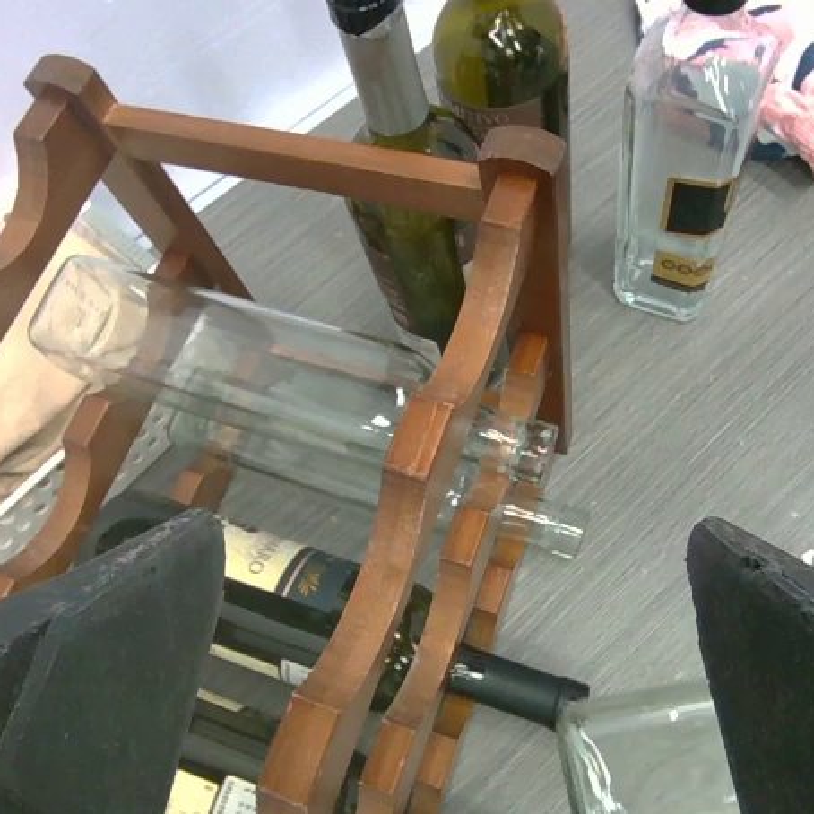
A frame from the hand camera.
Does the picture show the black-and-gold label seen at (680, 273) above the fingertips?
yes

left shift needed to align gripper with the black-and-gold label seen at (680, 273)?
no

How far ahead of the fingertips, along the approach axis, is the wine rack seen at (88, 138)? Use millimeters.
235

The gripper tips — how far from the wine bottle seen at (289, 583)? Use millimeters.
287

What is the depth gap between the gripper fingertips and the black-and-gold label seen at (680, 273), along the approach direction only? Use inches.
12.1

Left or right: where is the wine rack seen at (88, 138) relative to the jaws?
left

